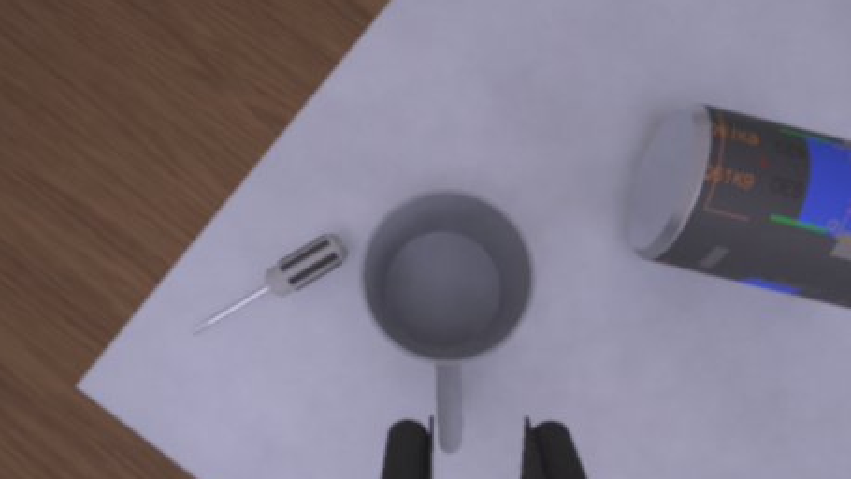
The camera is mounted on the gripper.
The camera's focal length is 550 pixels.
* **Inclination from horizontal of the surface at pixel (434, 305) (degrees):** 0
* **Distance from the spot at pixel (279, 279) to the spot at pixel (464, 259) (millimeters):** 92
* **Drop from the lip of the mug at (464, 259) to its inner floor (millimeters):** 56
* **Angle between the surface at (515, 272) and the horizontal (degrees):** 85
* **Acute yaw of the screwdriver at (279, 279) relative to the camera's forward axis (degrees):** 56
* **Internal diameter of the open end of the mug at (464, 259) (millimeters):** 69
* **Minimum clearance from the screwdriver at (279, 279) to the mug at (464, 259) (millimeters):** 19
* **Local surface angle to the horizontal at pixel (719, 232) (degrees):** 45
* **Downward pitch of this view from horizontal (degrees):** 79
